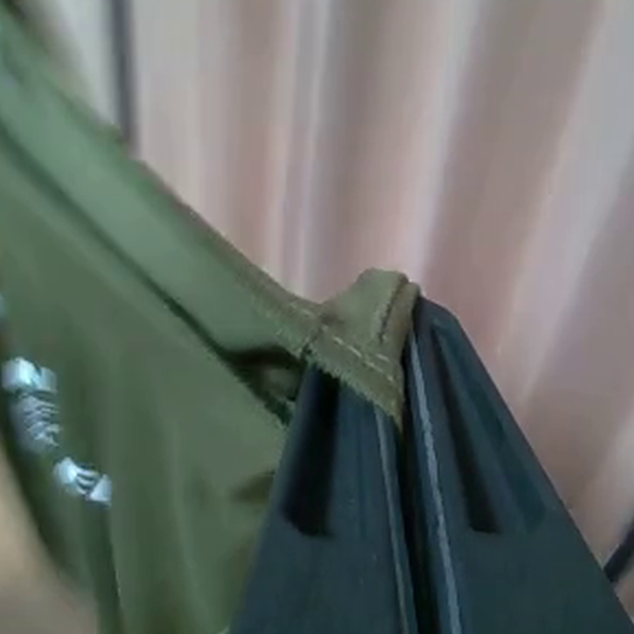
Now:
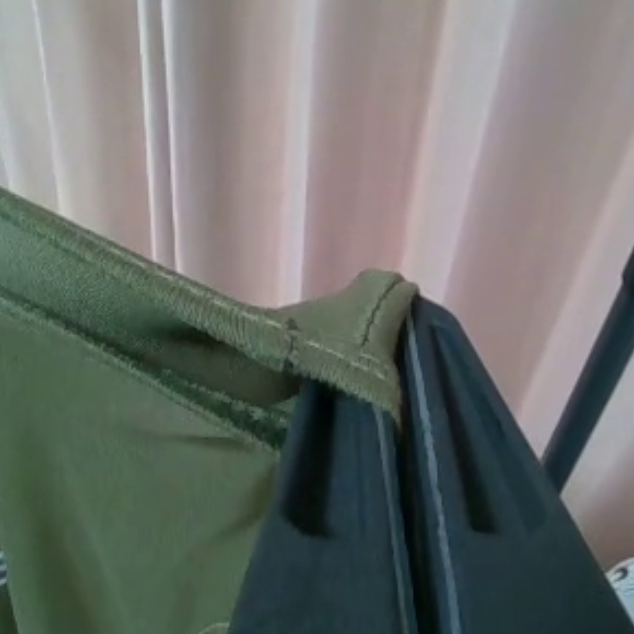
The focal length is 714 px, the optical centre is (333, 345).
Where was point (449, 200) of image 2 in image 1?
[587, 190]
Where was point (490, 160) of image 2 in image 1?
out of view
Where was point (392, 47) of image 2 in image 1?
[548, 30]
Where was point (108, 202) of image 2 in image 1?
[236, 173]
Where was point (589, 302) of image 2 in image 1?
out of view
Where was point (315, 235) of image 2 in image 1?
[442, 218]
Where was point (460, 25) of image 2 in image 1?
[623, 10]
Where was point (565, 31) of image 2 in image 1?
out of view
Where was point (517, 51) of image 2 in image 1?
out of view
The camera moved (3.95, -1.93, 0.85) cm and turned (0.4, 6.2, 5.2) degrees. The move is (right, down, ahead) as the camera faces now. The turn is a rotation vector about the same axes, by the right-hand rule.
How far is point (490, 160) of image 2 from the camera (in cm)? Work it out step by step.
Match in image 1: out of view, so can't triangulate
Estimated depth ≈ 61.4 cm
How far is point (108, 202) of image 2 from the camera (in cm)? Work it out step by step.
Match in image 1: (236, 173)
Lens distortion: small
With the camera's turn undone = (236, 173) rotated by (-0.4, -6.2, -5.2) degrees = (141, 188)
Shift in x = 141 − 108 = 33 px
Pixels from centre = 141 − 333 = -192 px
Depth = (focal length × move right − pixels from centre × move ahead) ÷ shift = (714 × 3.95 − (-192) × 0.85) ÷ 33 = (2820.3 − (-163.2)) ÷ 33 = 2983.5 ÷ 33 = 90.4 cm
